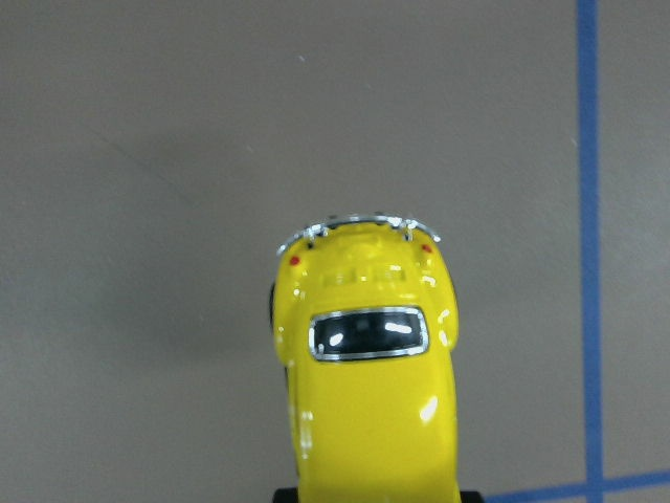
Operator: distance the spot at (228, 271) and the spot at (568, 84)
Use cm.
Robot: I get 20.1 cm.
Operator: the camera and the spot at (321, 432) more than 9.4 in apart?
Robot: No
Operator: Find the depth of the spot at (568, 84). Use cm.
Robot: Roughly 24.5 cm from the viewpoint.
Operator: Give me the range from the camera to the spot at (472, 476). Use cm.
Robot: It's roughly 28.7 cm from the lens.
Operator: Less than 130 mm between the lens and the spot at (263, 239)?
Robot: No
